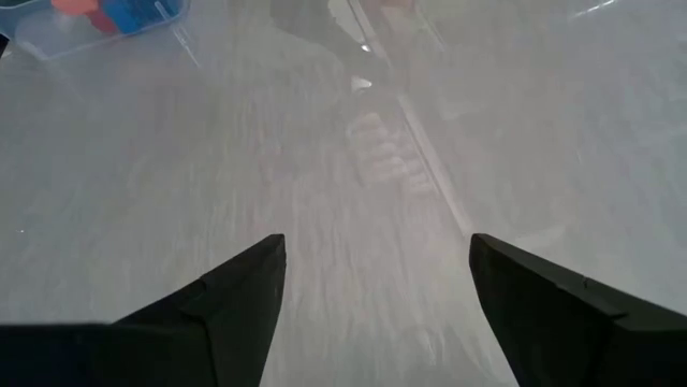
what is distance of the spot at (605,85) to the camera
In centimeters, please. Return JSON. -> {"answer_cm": 22.4}
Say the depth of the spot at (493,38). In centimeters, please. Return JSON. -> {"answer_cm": 26.6}
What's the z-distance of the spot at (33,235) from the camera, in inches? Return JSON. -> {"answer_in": 10.1}
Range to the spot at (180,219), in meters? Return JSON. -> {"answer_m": 0.238}
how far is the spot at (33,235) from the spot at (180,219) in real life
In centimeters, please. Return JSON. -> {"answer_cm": 12.2}
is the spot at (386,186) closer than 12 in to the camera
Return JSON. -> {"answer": true}
